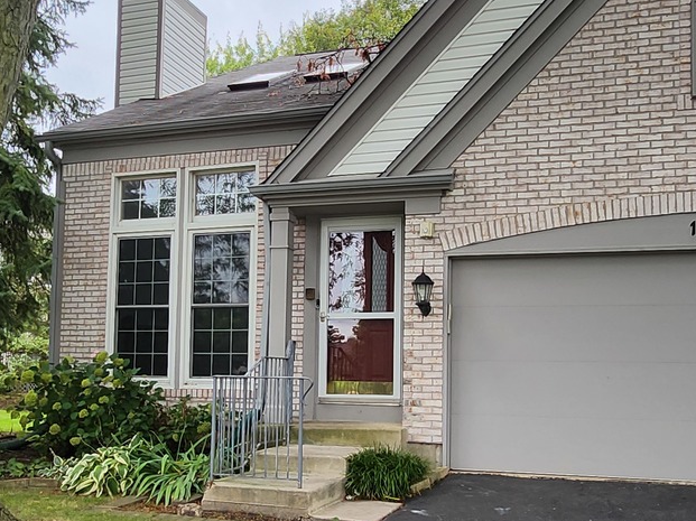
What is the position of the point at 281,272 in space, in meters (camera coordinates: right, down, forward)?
(-0.81, 0.18, 8.94)

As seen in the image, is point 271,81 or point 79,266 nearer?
point 79,266

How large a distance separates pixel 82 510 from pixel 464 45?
6.58 meters

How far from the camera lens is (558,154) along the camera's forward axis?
7.99m

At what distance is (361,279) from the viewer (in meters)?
8.75

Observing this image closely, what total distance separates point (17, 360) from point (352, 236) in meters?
12.2

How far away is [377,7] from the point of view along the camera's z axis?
2767 cm

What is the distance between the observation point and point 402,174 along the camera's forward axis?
834 centimetres

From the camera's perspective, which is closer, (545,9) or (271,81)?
(545,9)

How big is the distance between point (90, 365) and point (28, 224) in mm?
2001

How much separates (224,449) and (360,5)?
2390cm

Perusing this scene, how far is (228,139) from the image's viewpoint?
33.7 ft

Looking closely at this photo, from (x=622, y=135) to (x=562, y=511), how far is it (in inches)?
152

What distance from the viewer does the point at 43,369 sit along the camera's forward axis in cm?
941

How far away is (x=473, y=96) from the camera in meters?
8.20

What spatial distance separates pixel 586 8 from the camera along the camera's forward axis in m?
8.13

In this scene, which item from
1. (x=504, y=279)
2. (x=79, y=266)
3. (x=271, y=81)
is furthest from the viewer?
(x=271, y=81)

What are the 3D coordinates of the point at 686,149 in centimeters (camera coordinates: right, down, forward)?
(332, -105, 764)

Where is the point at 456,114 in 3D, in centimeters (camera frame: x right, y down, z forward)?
(115, -152, 823)

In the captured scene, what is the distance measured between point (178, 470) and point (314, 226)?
10.8ft

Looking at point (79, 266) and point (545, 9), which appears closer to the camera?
point (545, 9)

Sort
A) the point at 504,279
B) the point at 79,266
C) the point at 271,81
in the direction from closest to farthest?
the point at 504,279 → the point at 79,266 → the point at 271,81

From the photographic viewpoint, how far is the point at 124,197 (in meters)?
10.8
